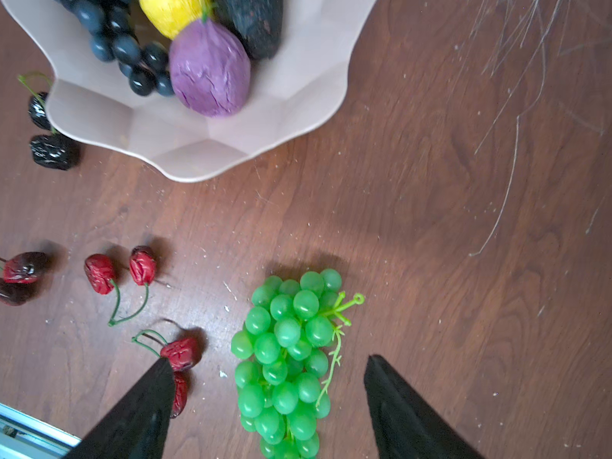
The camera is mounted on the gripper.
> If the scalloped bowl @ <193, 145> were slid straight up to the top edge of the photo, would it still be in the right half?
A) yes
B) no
B) no
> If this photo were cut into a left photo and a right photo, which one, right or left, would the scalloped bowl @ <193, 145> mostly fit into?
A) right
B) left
B) left
